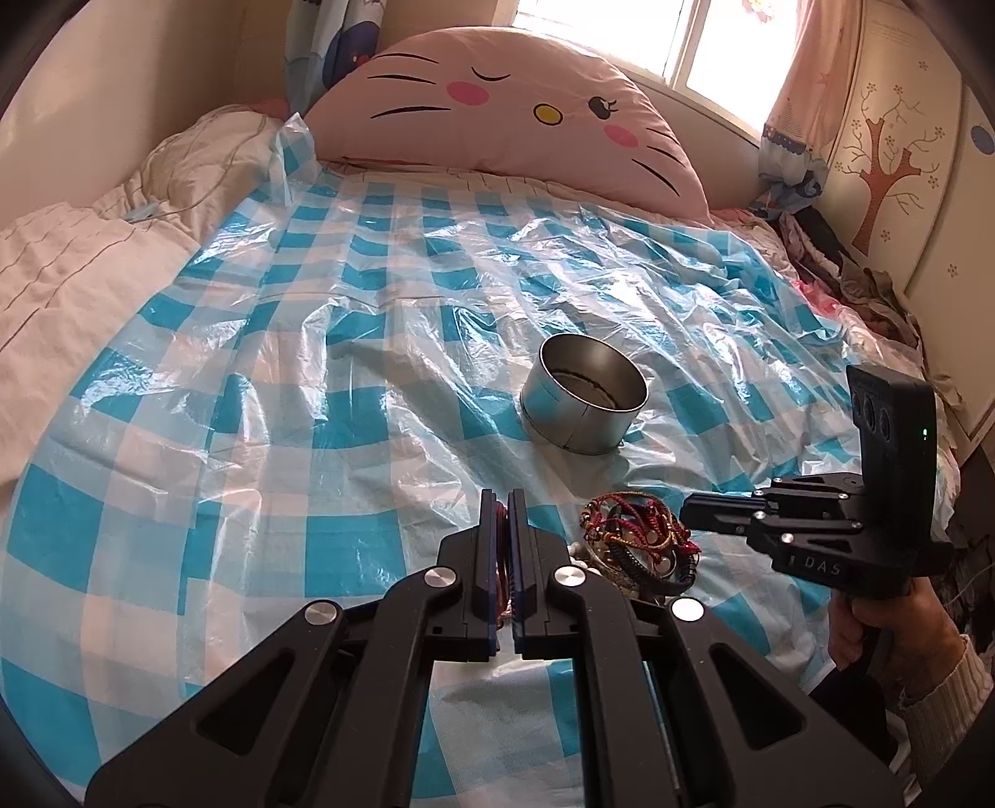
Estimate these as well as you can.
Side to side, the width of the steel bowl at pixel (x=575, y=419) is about 9 cm.
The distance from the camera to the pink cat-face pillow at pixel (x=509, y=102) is 69 cm.
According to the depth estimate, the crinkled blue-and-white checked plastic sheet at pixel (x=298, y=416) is 26 cm from the camera.
